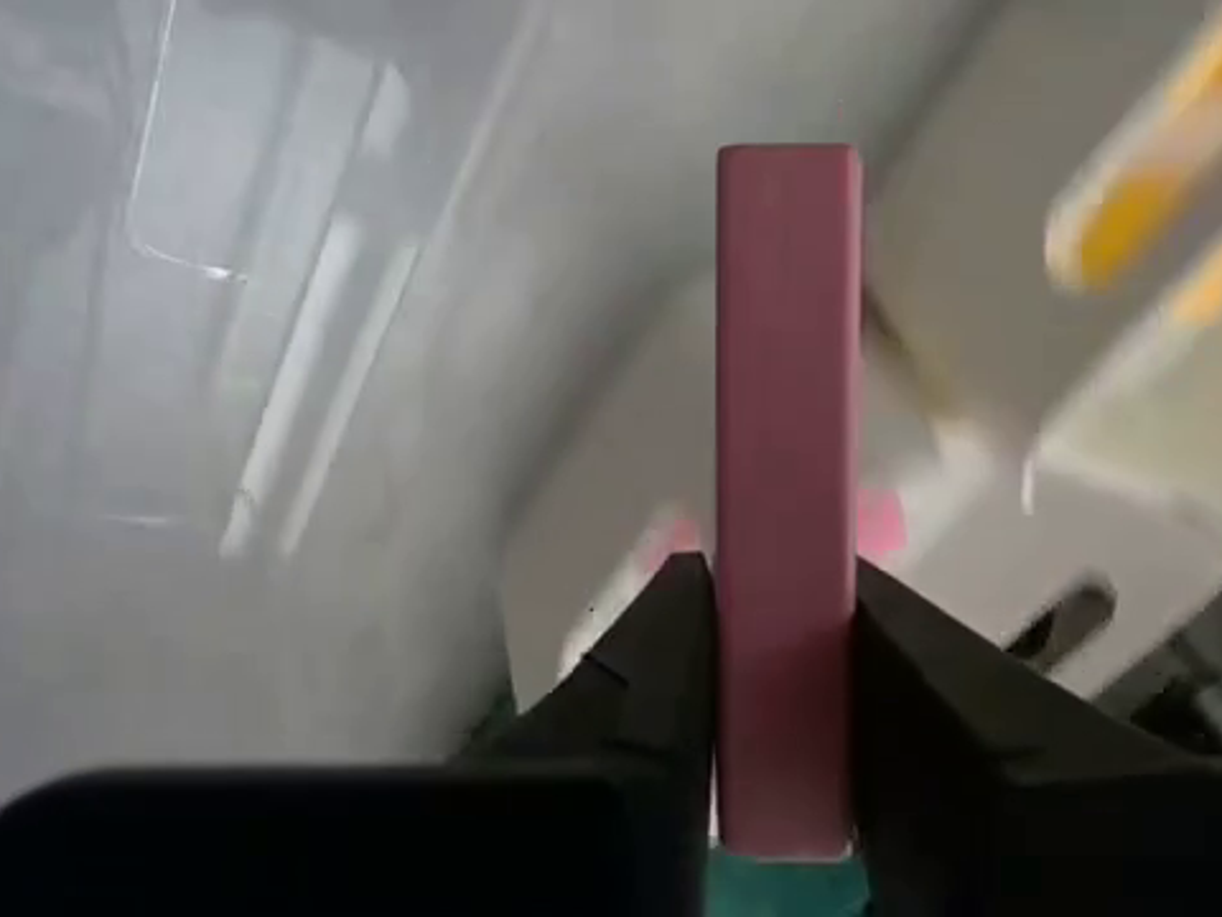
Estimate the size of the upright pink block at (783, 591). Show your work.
True span ≈ 7.2 cm
Edges: (780, 859), (790, 146)
Span in the image = sqrt((790 - 780)^2 + (859 - 146)^2) = 713 px
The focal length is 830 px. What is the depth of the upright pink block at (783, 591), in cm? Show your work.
Depth = focal length * true span / span in the image = 830 * 7.2 / 713 = 8.4 cm
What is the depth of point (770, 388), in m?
0.08
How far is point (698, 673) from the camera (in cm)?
7.8
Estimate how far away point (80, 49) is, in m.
0.13
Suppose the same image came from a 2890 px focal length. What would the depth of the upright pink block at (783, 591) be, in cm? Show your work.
Depth = focal length * true span / span in the image = 2890 * 7.2 / 713 = 29.2 cm
